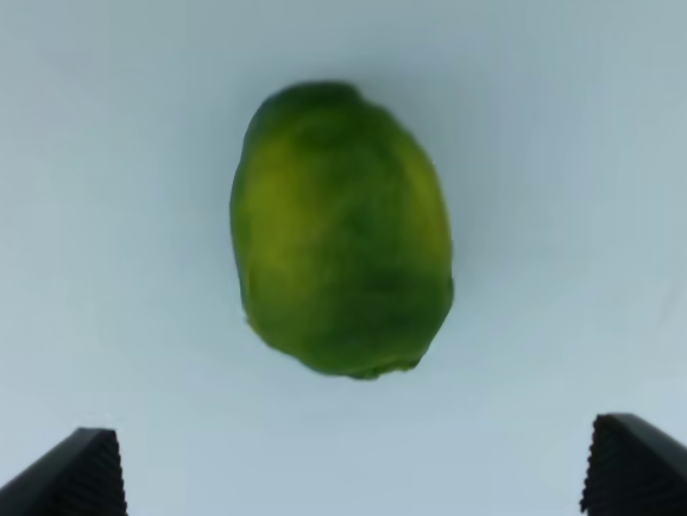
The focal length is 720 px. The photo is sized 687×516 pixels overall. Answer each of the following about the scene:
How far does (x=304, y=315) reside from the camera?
156 mm

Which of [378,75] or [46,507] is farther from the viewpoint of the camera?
[378,75]

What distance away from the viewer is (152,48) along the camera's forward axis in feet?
0.69

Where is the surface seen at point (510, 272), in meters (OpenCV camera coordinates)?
(0.050, 0.004, 0.216)

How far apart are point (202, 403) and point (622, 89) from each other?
0.15 m

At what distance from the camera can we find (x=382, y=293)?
155mm

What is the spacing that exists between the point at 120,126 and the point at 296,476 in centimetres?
11.7

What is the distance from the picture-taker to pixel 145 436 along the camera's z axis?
0.720 ft

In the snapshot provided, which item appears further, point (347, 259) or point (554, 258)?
point (554, 258)

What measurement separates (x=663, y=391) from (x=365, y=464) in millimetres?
93

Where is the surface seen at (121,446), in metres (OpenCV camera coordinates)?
(-0.035, 0.030, 0.114)

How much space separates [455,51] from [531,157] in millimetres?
38

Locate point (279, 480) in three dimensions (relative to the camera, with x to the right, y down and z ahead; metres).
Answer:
(-0.019, 0.068, 0.221)

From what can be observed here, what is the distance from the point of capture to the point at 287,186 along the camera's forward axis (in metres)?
0.15

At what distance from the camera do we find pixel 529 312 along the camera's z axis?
21.7 cm

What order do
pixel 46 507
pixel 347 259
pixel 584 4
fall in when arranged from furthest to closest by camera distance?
1. pixel 584 4
2. pixel 347 259
3. pixel 46 507

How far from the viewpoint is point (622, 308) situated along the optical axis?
0.710 feet

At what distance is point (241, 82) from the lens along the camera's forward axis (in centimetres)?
21.1

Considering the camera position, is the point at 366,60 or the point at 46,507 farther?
the point at 366,60

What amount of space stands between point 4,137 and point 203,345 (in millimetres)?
84

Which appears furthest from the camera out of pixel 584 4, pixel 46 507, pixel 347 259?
pixel 584 4

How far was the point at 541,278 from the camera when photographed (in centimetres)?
21.6

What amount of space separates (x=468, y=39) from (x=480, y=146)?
3.1 cm
